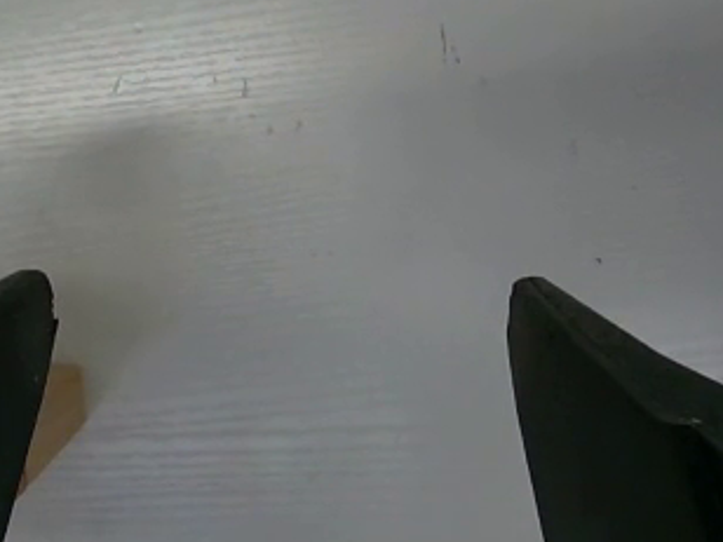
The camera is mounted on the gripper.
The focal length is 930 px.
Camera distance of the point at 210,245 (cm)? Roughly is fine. around 33 cm
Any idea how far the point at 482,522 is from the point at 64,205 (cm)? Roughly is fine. around 19 cm
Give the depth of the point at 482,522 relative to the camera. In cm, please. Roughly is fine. around 35 cm
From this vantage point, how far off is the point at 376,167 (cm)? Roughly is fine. around 32 cm
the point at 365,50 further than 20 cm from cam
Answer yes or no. yes
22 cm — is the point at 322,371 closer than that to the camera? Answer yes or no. no
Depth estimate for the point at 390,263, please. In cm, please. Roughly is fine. around 33 cm
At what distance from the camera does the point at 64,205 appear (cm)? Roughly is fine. around 33 cm
